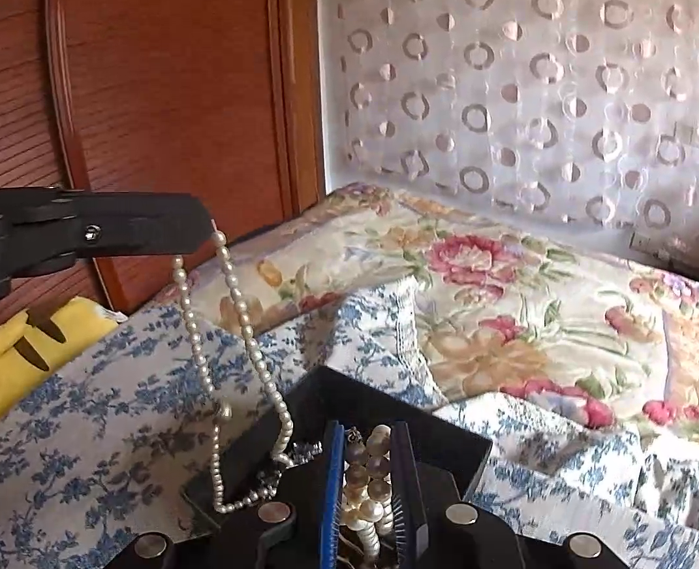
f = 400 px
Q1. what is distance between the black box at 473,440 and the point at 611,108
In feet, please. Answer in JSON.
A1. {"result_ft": 6.0}

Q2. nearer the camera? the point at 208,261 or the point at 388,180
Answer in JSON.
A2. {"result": "point at 208,261"}

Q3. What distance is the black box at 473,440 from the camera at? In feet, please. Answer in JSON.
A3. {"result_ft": 0.7}

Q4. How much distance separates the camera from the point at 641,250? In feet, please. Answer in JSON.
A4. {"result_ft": 5.2}

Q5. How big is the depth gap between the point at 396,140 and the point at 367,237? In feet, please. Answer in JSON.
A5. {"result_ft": 2.9}

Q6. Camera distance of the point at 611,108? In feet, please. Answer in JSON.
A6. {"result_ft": 4.6}

